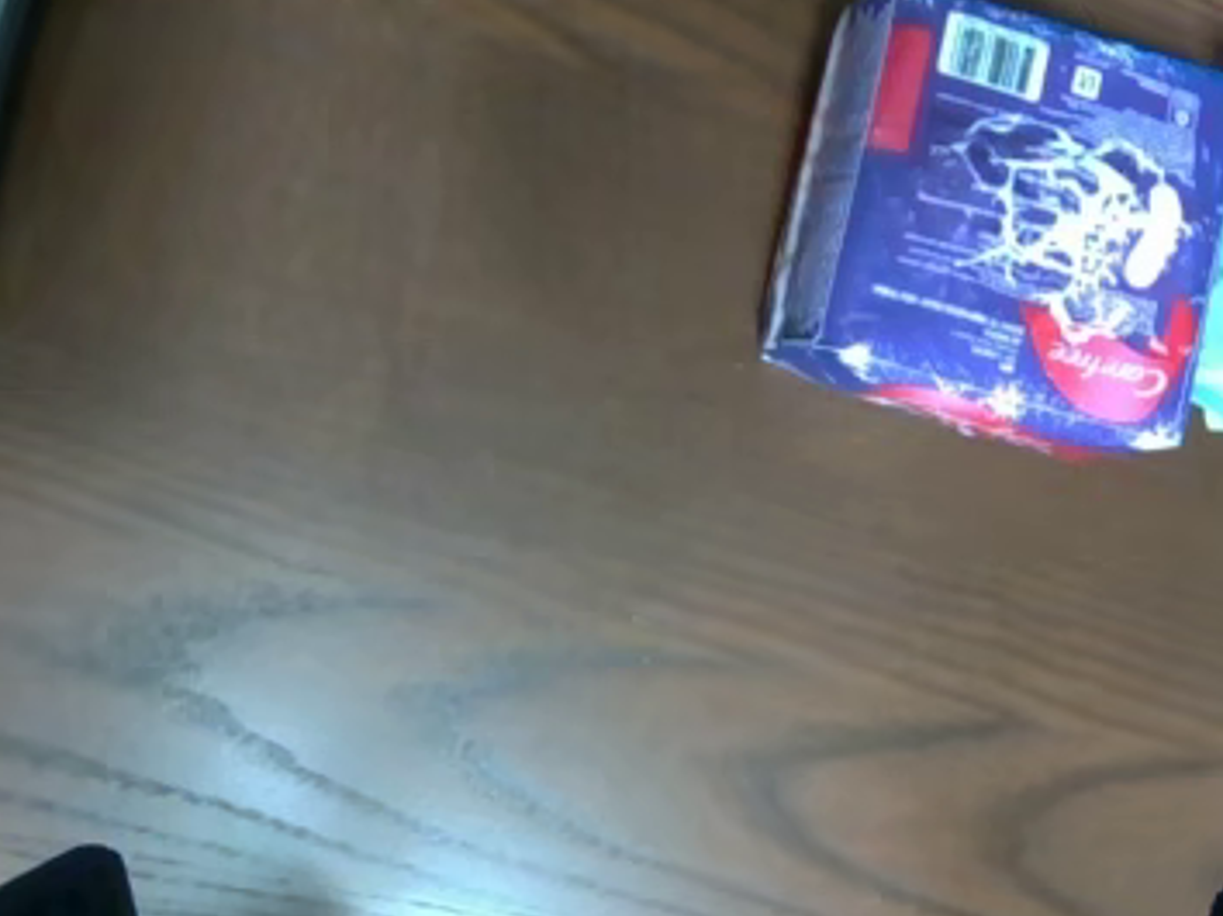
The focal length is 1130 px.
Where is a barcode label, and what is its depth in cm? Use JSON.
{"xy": [1000, 60], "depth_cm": 32.8}
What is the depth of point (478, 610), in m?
0.369
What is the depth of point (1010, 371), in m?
0.337
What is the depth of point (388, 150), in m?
0.355
